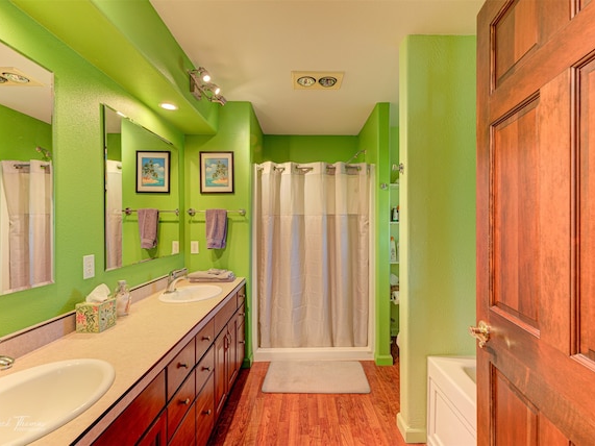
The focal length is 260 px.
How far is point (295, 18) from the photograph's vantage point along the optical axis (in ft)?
4.88

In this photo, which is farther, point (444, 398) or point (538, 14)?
point (444, 398)

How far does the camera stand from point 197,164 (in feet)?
8.28

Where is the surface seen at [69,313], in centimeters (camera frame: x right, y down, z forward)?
(-105, 42, 126)

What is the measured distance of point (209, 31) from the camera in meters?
1.61

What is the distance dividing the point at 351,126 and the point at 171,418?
117 inches

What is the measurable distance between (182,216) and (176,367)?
1.59 meters

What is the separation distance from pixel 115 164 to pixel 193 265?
1.15 m

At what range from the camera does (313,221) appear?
2650 millimetres

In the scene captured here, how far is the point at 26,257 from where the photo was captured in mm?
1107

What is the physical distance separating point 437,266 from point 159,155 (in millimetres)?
2172

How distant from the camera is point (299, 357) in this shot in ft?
8.50

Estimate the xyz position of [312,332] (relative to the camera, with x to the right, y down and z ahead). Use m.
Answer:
(0.15, 1.11, 2.66)

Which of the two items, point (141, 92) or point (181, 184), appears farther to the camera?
point (181, 184)

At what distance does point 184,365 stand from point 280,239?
1566 millimetres

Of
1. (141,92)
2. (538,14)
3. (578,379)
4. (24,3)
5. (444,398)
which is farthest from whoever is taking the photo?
(141,92)

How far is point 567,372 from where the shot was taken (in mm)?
575

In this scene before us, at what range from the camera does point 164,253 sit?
2.17 metres

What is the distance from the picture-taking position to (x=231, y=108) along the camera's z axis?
2.49m

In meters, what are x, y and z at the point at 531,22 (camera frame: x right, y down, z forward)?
(0.64, -0.55, 0.70)

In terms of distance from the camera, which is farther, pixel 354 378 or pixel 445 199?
pixel 354 378

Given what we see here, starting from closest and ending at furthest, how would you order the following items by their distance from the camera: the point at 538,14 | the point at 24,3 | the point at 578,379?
the point at 578,379
the point at 538,14
the point at 24,3

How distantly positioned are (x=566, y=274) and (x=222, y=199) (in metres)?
2.36
